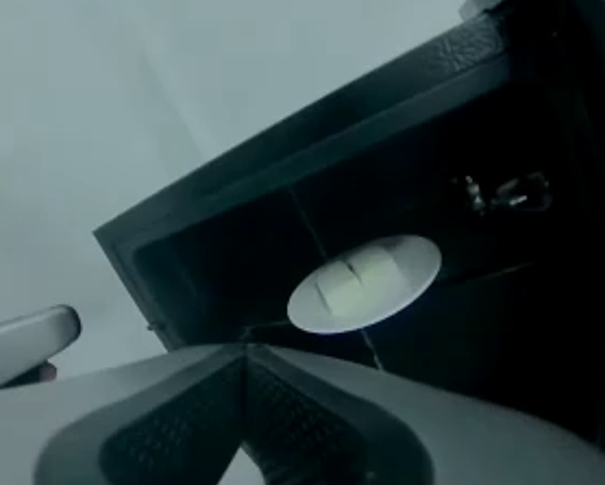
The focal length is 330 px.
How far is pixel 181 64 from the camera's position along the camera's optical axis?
650 mm

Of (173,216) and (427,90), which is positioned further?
(173,216)

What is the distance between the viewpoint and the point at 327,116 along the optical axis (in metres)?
0.163

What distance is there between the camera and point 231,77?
0.638 metres

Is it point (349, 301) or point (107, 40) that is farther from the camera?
point (107, 40)

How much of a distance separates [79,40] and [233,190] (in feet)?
2.682

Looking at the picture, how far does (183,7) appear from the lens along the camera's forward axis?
22.90 inches

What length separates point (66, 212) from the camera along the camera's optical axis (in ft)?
1.758

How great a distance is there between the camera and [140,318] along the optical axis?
0.626 meters

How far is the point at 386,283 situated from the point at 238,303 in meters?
0.163

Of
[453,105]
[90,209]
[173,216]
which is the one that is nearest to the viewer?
[453,105]

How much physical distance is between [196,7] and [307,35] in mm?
267

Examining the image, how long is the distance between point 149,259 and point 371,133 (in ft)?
0.739

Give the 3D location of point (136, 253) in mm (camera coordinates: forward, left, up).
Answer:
(271, 147, -13)

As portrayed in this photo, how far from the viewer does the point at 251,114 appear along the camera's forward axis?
2.190 ft

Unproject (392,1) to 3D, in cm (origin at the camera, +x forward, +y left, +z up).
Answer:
(48.5, -17.4, 42.0)

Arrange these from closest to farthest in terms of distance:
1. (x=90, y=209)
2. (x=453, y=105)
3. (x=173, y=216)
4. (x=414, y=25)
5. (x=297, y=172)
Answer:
(x=453, y=105), (x=297, y=172), (x=173, y=216), (x=414, y=25), (x=90, y=209)

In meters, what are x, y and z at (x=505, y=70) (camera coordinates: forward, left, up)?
(0.127, -0.095, 0.074)

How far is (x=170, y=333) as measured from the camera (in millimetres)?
299

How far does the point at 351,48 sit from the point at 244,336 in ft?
1.719

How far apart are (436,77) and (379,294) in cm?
19.3

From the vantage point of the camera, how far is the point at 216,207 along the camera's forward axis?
0.212 metres
